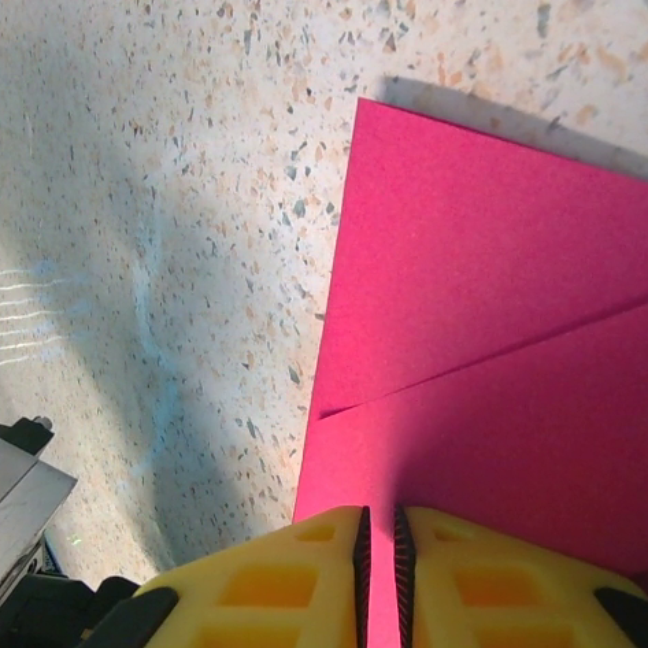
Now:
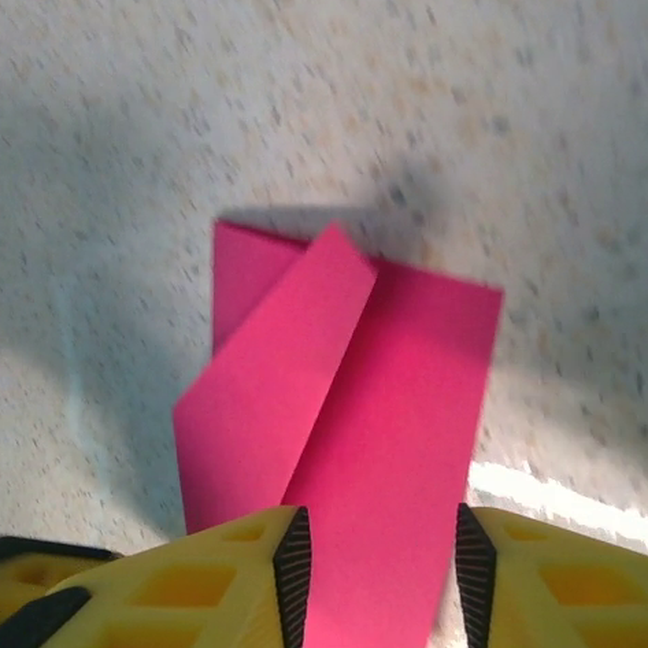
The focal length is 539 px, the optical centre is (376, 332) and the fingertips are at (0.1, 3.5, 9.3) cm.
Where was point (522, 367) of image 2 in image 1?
out of view
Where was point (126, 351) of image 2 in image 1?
[183, 307]
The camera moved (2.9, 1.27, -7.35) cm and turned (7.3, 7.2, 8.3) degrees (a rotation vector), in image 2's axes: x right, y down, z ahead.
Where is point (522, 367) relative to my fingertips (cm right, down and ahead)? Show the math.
Match in image 1: out of view, so can't triangulate
Depth by eye ~ 11.4 cm
Right of the camera = (x - centre x) * depth / focal length = (522 - 376) * 11.4 / 539 = 3.1 cm
Down from the camera = (y - centre y) * depth / focal length = (367 - 332) * 11.4 / 539 = 0.7 cm
From the fingertips = (right, down, depth) - fingertips = (3.1, 0.7, 11.4) - (0.1, 3.5, 9.3) = (3.0, -2.8, 2.1) cm
Between the fingers? no
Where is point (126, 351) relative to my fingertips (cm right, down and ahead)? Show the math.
Match in image 1: (183, 307)
Lens distortion: small
Without the rotation = (183, 307) rotated by (-7.3, -7.2, -8.3) degrees = (105, 411)
Parallax in y = 411 - 351 = 60 px
Pixels from centre = 411 - 332 = 79 px
Depth = (focal length * move down - pixels from centre * move ahead) / parallax = (539 * 1.27 - 79 * (-7.35)) / 60 = (684.53 - (-580.65)) / 60 = 1265.18 / 60 = 21.1 cm
Right of the camera = (x - centre x) * depth / focal length = (126 - 376) * 21.1 / 539 = -9.8 cm
Down from the camera = (y - centre y) * depth / focal length = (351 - 332) * 21.1 / 539 = 0.7 cm
From the fingertips = (right, down, depth) - fingertips = (-9.8, 0.7, 21.1) - (0.1, 3.5, 9.3) = (-9.9, -2.8, 11.8) cm
Between the fingers? no
